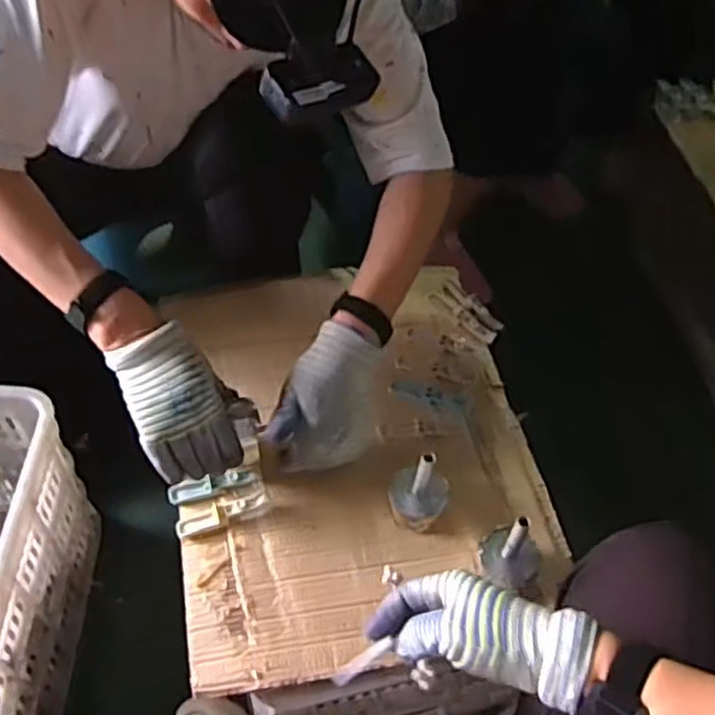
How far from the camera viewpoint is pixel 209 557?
73.4 cm

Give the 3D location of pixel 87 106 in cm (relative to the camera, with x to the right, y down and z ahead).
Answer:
(-31.1, -28.3, 87.6)

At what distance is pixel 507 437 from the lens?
2.842ft

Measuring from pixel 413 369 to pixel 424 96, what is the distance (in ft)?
1.004

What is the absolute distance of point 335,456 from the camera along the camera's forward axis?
0.760 meters

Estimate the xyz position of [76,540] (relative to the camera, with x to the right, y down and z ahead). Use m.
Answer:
(-0.390, 0.256, 0.984)

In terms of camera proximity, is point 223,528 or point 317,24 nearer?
point 317,24

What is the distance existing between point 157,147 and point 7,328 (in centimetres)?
30.5

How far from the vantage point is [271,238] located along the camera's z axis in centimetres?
96.8

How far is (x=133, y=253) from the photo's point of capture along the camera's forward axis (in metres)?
1.345

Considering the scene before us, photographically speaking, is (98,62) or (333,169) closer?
(98,62)

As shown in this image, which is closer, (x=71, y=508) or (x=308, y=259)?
(x=71, y=508)

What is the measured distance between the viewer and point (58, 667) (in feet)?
2.977

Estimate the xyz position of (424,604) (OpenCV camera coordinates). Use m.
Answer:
(0.049, 0.180, 0.516)

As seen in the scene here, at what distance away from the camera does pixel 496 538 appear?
2.380 ft

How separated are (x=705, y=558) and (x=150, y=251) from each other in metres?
1.164

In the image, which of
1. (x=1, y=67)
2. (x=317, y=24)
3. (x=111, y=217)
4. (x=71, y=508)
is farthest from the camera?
(x=111, y=217)

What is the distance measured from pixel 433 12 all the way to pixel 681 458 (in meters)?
0.862

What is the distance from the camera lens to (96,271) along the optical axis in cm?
71.9

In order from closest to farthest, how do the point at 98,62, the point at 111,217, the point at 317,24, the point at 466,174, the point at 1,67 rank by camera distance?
1. the point at 317,24
2. the point at 1,67
3. the point at 98,62
4. the point at 111,217
5. the point at 466,174

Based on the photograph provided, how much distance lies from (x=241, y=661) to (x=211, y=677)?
31 millimetres

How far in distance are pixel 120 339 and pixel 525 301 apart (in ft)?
3.142

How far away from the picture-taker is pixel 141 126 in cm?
89.5
